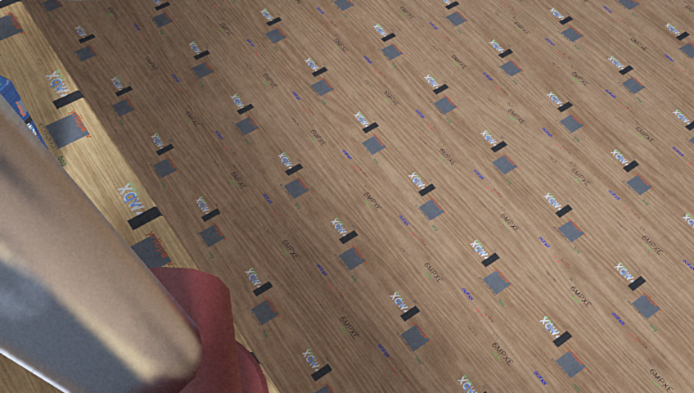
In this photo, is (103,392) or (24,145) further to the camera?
(103,392)

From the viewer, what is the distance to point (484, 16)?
172.4cm

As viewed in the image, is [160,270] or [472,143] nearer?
[160,270]

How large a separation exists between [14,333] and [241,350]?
0.266 metres

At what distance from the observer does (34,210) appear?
0.889 feet

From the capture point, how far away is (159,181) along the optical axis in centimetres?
144.9

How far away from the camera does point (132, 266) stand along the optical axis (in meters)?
0.352

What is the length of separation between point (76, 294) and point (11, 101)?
0.330 meters

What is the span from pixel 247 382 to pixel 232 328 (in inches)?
2.92

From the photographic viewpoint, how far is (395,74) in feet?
5.306

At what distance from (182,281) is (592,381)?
0.972 m

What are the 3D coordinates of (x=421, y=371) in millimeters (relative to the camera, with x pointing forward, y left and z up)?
(1245, -127, -299)

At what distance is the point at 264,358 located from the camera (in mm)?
1253

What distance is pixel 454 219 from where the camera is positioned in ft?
4.636

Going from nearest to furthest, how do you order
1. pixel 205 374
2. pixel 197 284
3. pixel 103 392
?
pixel 103 392, pixel 205 374, pixel 197 284

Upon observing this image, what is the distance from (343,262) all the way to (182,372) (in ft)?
3.098

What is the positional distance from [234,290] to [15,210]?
1076 millimetres

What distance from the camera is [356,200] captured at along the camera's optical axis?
1434 mm

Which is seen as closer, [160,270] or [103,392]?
[103,392]

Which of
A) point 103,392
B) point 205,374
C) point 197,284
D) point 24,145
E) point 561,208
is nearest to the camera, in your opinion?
point 24,145

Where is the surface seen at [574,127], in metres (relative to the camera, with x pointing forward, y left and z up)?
(1.545, -0.482, 0.147)

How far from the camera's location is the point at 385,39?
5.500 feet

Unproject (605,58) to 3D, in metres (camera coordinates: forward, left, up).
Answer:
(1.657, -0.588, 0.314)
